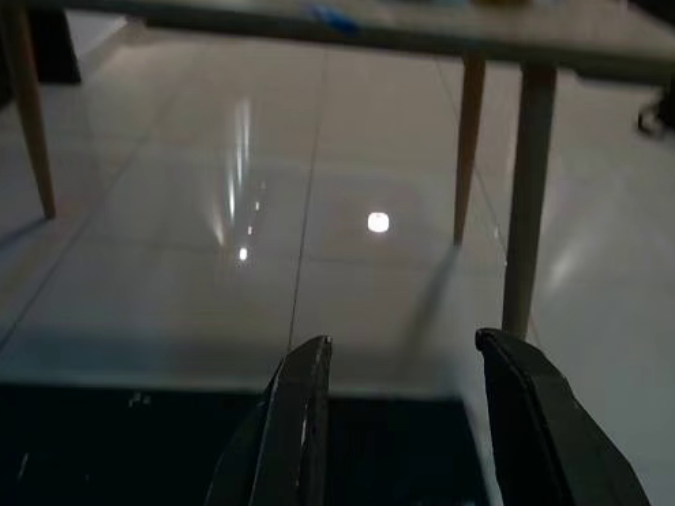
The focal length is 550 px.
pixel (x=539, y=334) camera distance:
120 centimetres
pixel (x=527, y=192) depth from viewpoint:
76 centimetres
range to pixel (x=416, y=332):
118 centimetres
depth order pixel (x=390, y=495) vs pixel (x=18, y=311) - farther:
pixel (x=18, y=311)
